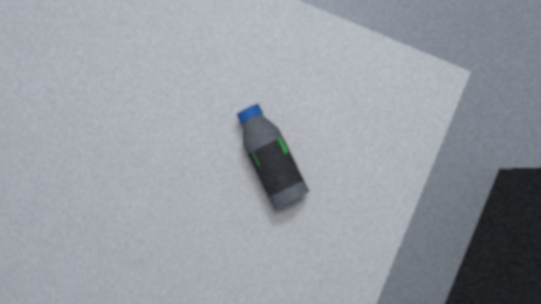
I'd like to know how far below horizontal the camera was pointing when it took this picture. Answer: approx. 88°
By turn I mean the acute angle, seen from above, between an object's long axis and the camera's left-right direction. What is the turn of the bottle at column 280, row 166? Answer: approx. 64°
